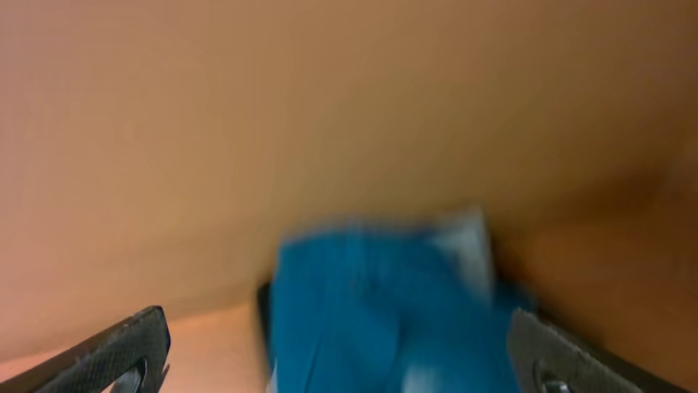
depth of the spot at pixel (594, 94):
0.32 metres.
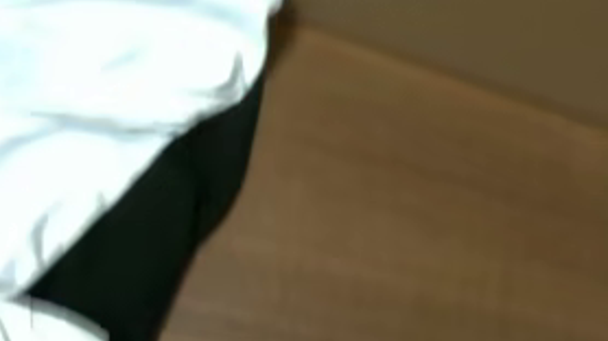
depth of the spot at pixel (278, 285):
0.39 metres.
